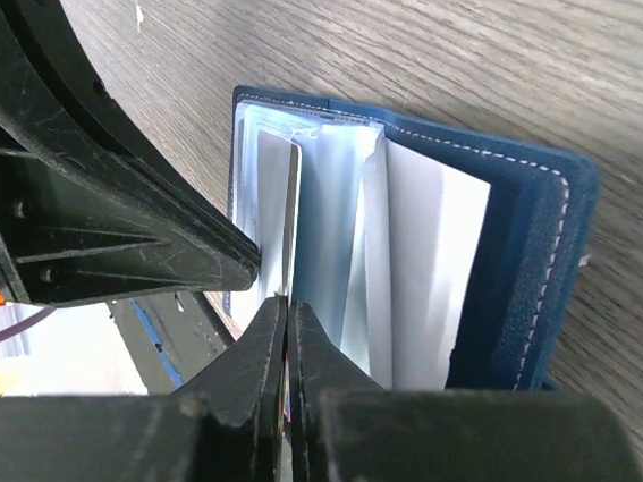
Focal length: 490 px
Going by depth from the camera, is the spot at (350, 33) the nearer one relative to the holder @ (522, 243)? -> no
In the actual world, the holder @ (522, 243) is how far from the whitish panel @ (430, 264)? I need it in centimeters. Answer in a sentence. -> I get 2.5 centimetres.
distance from camera to the whitish panel @ (430, 264)? I need it in centimeters. Answer in a sentence. -> Its depth is about 13.7 centimetres.
Does the spot at (605, 269) appear closer to the camera than the spot at (199, 126) in this picture? -> yes
distance from camera to the spot at (136, 115)? I need it in centimeters. Tell me briefly. -> Maybe 29.6 centimetres.
Determine whether the spot at (183, 140) is positioned at a distance of less than 18 centimetres from the camera. -> no
